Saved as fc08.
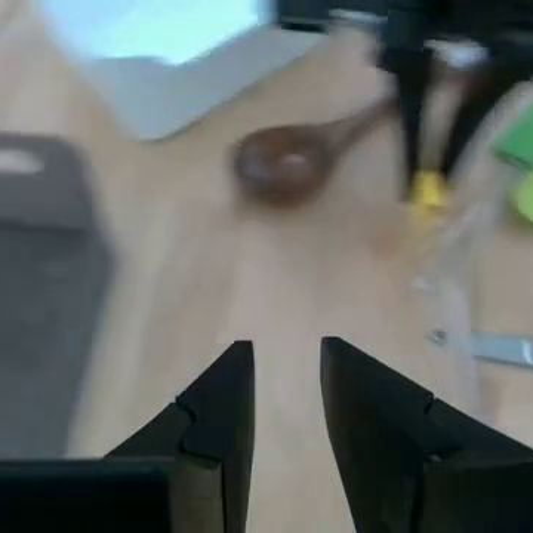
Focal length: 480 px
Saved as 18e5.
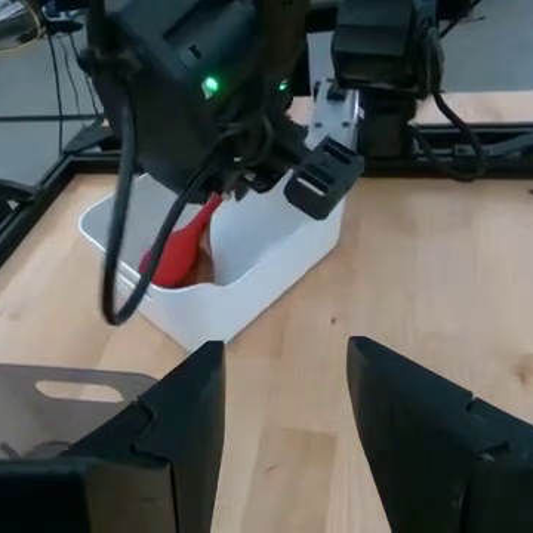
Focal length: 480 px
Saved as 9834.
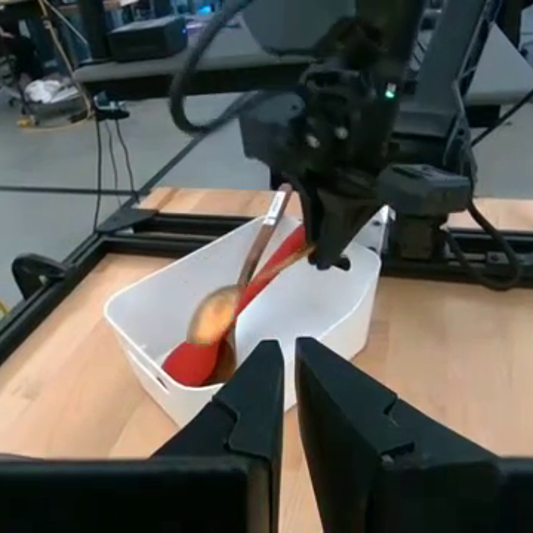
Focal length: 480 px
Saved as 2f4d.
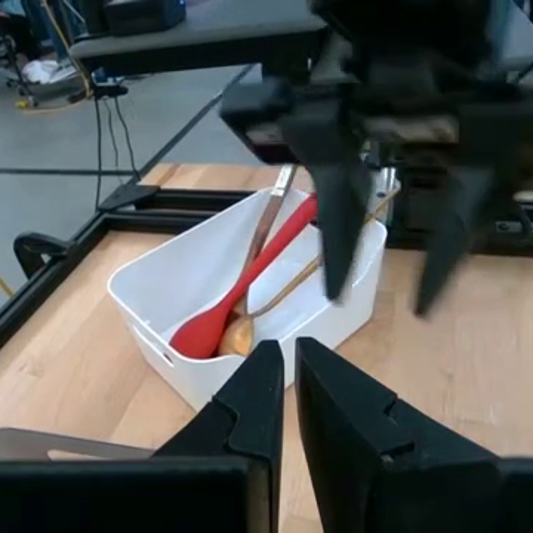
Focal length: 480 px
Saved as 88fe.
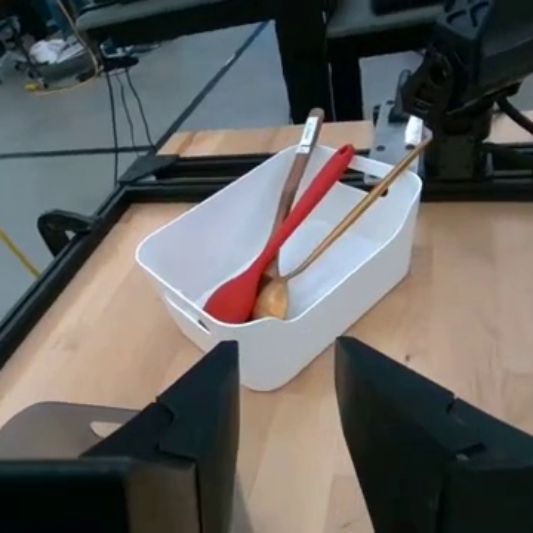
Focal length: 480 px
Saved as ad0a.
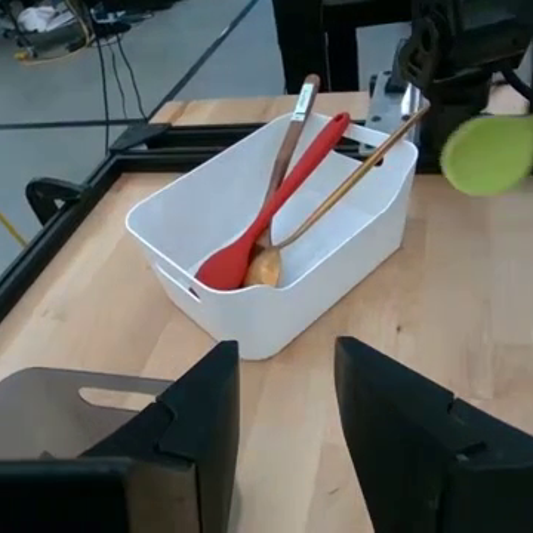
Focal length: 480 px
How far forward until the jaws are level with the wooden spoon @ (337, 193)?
~25.1 cm

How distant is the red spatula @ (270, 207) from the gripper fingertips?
~26.9 cm

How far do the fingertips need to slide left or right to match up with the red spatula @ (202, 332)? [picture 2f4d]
3.9 cm left

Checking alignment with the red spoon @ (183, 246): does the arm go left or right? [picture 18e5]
Left

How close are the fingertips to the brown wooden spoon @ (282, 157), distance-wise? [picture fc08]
~21.5 cm

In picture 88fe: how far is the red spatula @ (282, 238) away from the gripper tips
~26.8 cm

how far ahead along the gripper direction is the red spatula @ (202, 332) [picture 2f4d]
~24.4 cm

